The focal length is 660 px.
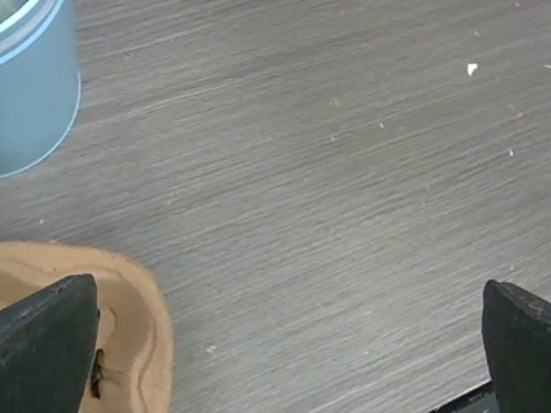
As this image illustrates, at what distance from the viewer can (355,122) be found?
41.1 centimetres

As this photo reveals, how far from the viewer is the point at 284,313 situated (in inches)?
14.77

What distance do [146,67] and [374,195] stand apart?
0.510ft

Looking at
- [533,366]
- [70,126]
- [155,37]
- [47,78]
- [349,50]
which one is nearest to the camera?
[533,366]

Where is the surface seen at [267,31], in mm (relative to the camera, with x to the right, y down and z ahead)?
(-4, -109, 407)

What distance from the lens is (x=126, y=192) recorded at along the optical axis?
0.37 metres

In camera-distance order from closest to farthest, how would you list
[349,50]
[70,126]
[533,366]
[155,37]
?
[533,366] → [70,126] → [155,37] → [349,50]

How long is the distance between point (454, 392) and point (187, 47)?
262 millimetres

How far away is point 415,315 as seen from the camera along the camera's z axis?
39.6 centimetres

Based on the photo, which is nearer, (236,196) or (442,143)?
(236,196)

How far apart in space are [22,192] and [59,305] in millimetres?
244

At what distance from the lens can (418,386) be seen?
387 millimetres

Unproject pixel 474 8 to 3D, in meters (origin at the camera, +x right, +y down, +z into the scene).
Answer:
(0.139, -0.138, 0.452)

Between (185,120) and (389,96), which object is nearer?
(185,120)

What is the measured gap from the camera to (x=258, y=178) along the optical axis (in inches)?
15.23

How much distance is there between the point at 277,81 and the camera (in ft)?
1.32

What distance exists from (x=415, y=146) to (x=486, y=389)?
6.22 inches

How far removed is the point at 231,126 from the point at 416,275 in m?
0.14

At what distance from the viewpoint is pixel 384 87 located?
0.42m

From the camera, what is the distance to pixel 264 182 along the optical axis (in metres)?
0.39

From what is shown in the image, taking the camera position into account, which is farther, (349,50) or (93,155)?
(349,50)

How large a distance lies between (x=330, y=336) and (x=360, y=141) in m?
0.12

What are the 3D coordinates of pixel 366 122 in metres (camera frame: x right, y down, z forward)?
(0.058, -0.053, 0.413)
